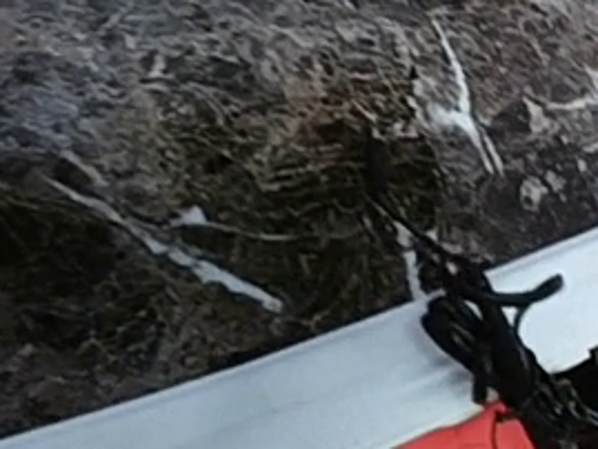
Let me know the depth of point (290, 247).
Around 0.258 m

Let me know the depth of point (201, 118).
Around 0.260 m

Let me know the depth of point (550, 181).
Around 0.312 m

